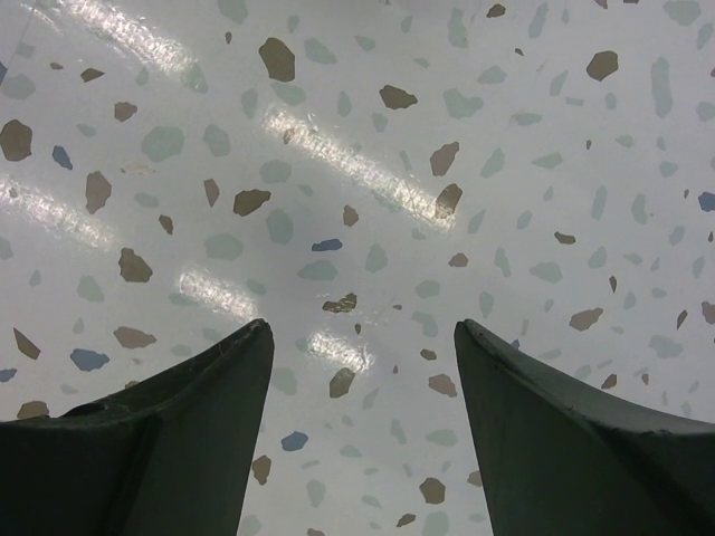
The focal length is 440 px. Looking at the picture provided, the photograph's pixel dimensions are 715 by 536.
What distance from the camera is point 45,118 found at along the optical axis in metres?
0.206

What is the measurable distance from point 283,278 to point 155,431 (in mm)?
172

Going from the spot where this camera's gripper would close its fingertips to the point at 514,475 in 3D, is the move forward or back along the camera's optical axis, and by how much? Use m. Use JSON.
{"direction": "back", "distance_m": 0.059}

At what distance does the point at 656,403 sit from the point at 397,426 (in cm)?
17.7

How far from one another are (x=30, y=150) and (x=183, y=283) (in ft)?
0.307

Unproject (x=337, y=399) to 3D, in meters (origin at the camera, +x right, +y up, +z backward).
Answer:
(-0.017, -0.073, -0.257)

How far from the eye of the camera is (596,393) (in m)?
0.085

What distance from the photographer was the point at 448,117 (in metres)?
0.232

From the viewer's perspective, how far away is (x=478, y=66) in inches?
9.01

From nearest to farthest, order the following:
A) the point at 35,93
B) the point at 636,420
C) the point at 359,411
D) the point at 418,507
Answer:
the point at 636,420, the point at 35,93, the point at 359,411, the point at 418,507

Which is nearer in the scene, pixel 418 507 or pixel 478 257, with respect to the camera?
pixel 478 257

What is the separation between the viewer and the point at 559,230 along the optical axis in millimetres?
255

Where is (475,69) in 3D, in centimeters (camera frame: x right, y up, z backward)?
(5.7, 10.8, -22.9)

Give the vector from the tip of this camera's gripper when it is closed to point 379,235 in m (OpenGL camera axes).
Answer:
(0.008, 0.040, -0.091)

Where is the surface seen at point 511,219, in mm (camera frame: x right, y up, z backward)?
(82, 31, -249)

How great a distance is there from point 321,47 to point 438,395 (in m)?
0.204

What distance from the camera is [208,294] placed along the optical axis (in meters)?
0.234

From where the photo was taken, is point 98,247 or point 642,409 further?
point 98,247

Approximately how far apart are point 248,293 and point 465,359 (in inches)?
5.49

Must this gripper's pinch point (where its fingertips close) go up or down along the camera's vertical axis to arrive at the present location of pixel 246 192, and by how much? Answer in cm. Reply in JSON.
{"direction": "up", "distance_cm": 6.0}

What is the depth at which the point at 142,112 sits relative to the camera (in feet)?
0.693

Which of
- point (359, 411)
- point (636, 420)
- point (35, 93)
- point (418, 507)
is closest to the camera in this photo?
point (636, 420)

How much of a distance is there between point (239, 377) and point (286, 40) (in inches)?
6.85

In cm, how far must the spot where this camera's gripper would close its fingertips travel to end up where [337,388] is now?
11.8

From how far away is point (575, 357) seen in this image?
275 mm

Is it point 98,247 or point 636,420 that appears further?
point 98,247

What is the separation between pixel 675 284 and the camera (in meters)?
0.274
